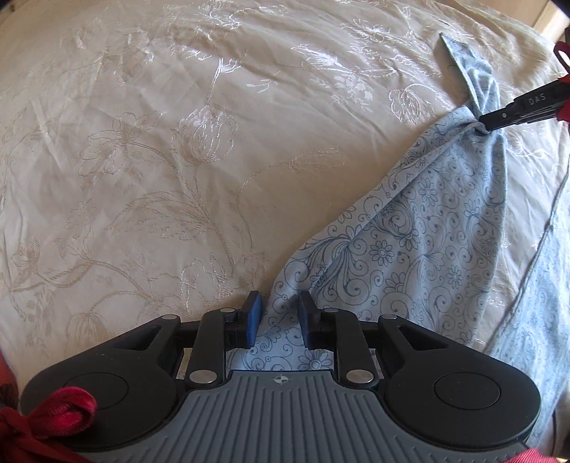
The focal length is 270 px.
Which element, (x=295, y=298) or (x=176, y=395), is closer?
(x=176, y=395)

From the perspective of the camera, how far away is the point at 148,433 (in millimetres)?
39

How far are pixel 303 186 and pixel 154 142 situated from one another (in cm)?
12.9

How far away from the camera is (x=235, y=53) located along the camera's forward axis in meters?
0.23

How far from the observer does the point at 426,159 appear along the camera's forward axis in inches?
6.82

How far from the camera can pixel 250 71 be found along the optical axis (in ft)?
0.74

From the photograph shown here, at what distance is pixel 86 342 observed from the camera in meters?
0.14

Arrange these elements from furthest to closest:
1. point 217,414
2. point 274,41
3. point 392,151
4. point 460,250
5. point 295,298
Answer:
point 274,41 > point 392,151 > point 460,250 > point 295,298 > point 217,414

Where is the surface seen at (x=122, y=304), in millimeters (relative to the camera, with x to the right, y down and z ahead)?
(-107, 44, 153)

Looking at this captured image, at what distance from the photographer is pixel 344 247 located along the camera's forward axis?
0.16 meters

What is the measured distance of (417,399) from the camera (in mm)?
48

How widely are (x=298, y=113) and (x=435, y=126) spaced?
0.12 m

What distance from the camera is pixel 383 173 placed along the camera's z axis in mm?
195

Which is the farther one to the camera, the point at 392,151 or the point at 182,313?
the point at 392,151

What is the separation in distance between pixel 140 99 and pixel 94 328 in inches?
8.31

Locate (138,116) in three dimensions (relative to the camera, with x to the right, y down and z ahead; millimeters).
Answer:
(-132, -115, 204)

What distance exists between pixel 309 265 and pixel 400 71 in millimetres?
262
